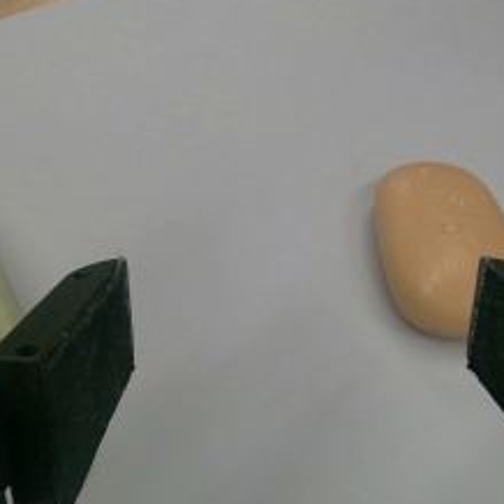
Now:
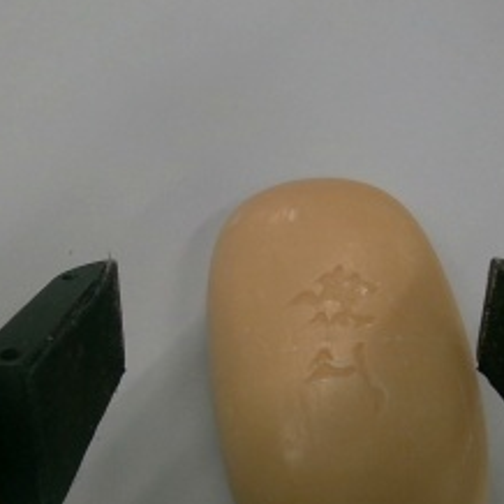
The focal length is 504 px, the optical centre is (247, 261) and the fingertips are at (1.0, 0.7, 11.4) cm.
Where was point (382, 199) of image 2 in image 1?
[469, 174]
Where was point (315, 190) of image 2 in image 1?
[432, 165]
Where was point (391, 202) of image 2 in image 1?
[473, 176]
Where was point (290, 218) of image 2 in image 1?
[421, 174]
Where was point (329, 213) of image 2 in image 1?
[441, 174]
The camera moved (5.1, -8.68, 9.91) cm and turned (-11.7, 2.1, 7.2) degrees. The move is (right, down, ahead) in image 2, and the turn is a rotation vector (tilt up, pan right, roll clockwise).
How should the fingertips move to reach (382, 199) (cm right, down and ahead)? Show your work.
In image 1: (469, 174)
Lens distortion: small
Without the rotation = (469, 174) rotated by (11.7, -2.1, -7.2) degrees = (441, 37)
Disparity in y = 37 - 199 = -162 px
Pixels from centre = 37 - 261 = -224 px
Depth = (focal length * move down - pixels from centre * move ahead) / disparity = (504 * (-8.68) - (-224) * 9.91) / (-162) = (-4374.72 - (-2219.84)) / (-162) = -2154.88 / (-162) = 13.3 cm
Right of the camera = (x - centre x) * depth / focal length = (382 - 247) * 13.3 / 504 = 3.6 cm
Down from the camera = (y - centre y) * depth / focal length = (199 - 261) * 13.3 / 504 = -1.6 cm
Offset = (right, down, depth) - fingertips = (3.6, -1.6, 13.3) - (1.0, 0.7, 11.4) = (2.6, -2.3, 1.9) cm
Is that point where the fingertips would close? no
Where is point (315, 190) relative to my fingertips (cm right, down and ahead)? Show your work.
In image 1: (432, 165)
Lens distortion: small
Without the rotation = (432, 165) rotated by (11.7, -2.1, -7.2) degrees = (402, 31)
Disparity in y = 31 - 190 = -159 px
Pixels from centre = 31 - 261 = -230 px
Depth = (focal length * move down - pixels from centre * move ahead) / disparity = (504 * (-8.68) - (-230) * 9.91) / (-159) = (-4374.72 - (-2279.3)) / (-159) = -2095.42 / (-159) = 13.2 cm
Right of the camera = (x - centre x) * depth / focal length = (315 - 247) * 13.2 / 504 = 1.8 cm
Down from the camera = (y - centre y) * depth / focal length = (190 - 261) * 13.2 / 504 = -1.9 cm
Offset = (right, down, depth) - fingertips = (1.8, -1.9, 13.2) - (1.0, 0.7, 11.4) = (0.8, -2.6, 1.8) cm
Is that point where the fingertips would close? no
